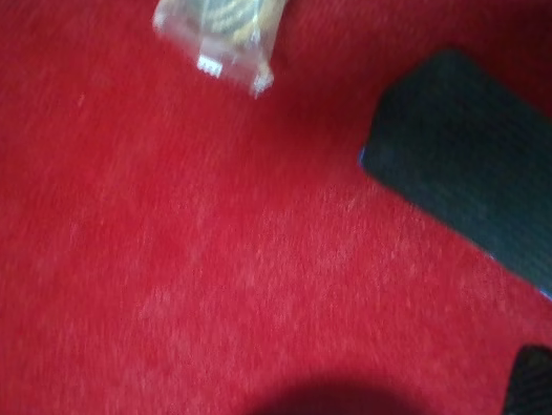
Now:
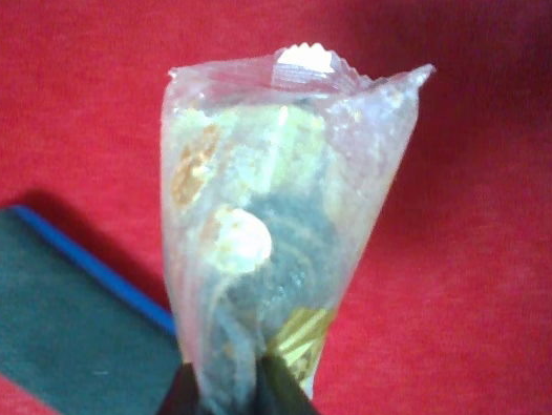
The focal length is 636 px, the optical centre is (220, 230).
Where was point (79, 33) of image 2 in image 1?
out of view
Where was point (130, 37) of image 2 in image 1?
out of view
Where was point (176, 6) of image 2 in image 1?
out of view
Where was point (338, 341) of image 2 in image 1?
out of view
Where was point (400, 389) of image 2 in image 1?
out of view
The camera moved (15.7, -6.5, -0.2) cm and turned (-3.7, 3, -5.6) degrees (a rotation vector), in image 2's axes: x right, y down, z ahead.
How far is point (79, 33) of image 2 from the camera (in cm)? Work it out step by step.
Match in image 1: out of view, so can't triangulate
Estimated depth: about 25.7 cm
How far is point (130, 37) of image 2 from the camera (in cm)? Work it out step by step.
Match in image 1: out of view, so can't triangulate
Estimated depth: about 25.7 cm
